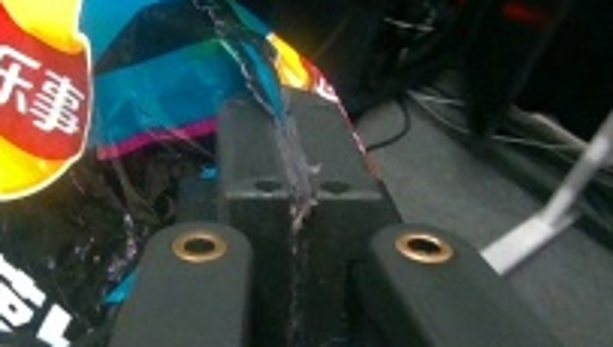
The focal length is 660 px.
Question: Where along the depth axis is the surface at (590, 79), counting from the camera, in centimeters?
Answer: 203.2 centimeters.

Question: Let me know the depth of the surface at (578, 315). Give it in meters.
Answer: 1.606 meters.

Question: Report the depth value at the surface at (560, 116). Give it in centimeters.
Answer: 213.9 centimeters.

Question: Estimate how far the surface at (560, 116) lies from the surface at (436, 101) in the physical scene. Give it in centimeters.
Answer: 37.1 centimeters.

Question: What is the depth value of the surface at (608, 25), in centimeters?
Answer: 190.7 centimeters.

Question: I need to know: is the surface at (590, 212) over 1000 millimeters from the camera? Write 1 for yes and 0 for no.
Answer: 1

